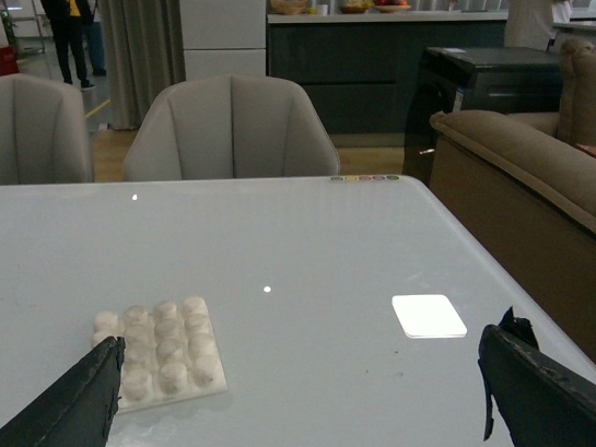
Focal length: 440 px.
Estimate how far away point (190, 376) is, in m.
0.434
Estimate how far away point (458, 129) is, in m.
1.524
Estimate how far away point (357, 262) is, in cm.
61.7
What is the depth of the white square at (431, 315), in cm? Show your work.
Real size ≈ 7.1 cm
Edges: (398, 317), (458, 315)
Apparent size = √((458 - 398)² + (317 - 315)²) = 60 px
Distance from the camera = focal length × real size / apparent size = 440 × 7.1 / 60 = 52.1 cm
